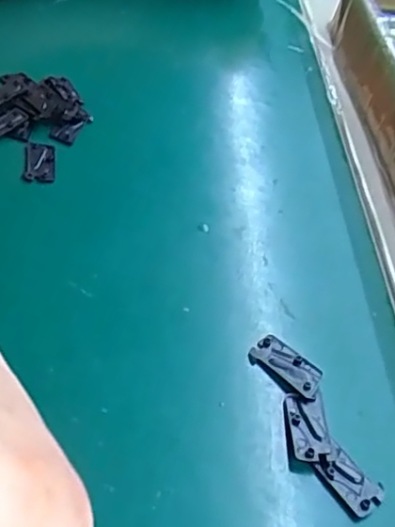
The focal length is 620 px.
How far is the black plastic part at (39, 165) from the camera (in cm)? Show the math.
Opposite edges: (38, 143), (38, 183)
Actual span ≈ 2.4 cm
Apparent span = 183 - 143 = 40 px
Distance from the camera = focal length × actual span / apparent span = 620 × 2.4 / 40 = 37.2 cm
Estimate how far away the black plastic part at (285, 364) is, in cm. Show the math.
Opposite edges: (254, 345), (319, 389)
Actual span ≈ 3.5 cm
Apparent span = √((319 - 254)² + (389 - 345)²) = 78 px
Distance from the camera = focal length × actual span / apparent span = 620 × 3.5 / 78 = 27.8 cm
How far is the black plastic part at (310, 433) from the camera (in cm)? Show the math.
Opposite edges: (296, 395), (309, 464)
Actual span ≈ 2.9 cm
Apparent span = √((309 - 296)² + (464 - 395)²) = 70 px
Distance from the camera = focal length × actual span / apparent span = 620 × 2.9 / 70 = 25.7 cm
